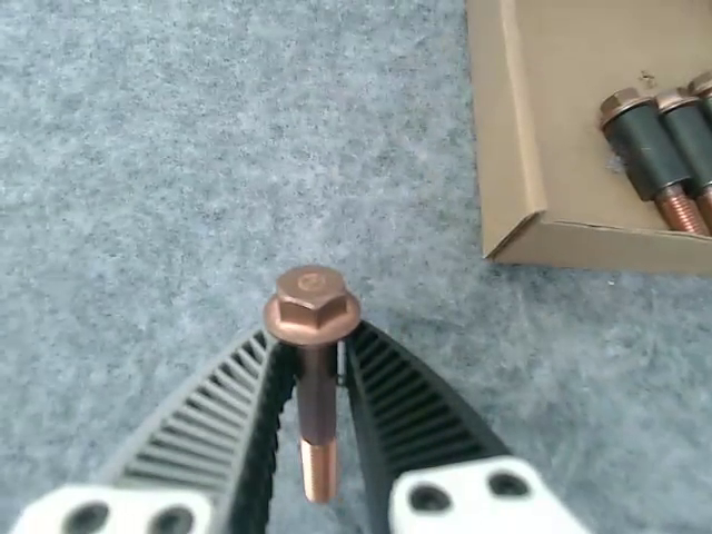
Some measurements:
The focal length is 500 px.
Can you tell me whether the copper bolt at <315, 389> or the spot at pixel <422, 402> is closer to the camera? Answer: The spot at pixel <422, 402>
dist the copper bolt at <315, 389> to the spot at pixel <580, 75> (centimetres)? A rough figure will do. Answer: 23cm
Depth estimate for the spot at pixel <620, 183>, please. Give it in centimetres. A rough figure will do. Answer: 24cm
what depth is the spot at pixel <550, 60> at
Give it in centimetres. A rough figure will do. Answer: 26cm
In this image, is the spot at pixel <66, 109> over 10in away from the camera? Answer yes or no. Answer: No
